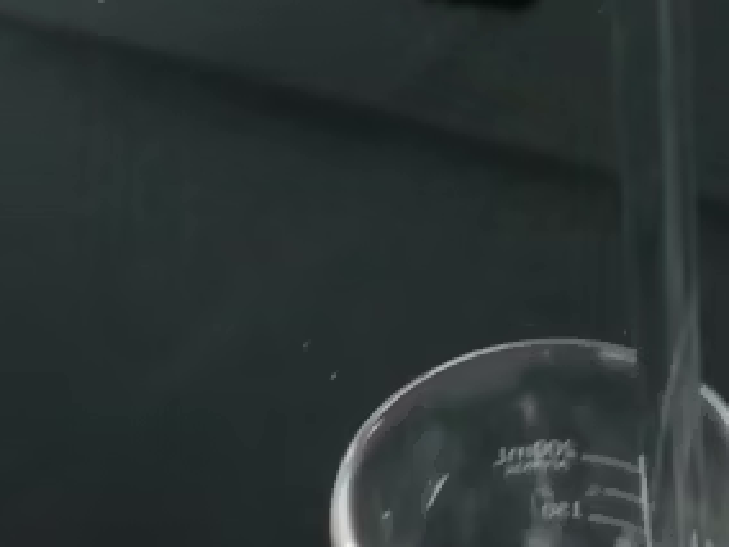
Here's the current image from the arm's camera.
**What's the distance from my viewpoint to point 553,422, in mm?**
~279 millimeters

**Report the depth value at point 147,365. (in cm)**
~42 centimeters

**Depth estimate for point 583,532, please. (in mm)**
~295 millimeters

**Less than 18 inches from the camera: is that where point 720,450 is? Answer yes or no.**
Yes

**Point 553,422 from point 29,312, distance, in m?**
~0.21 meters

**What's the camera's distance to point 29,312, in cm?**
~45 centimeters

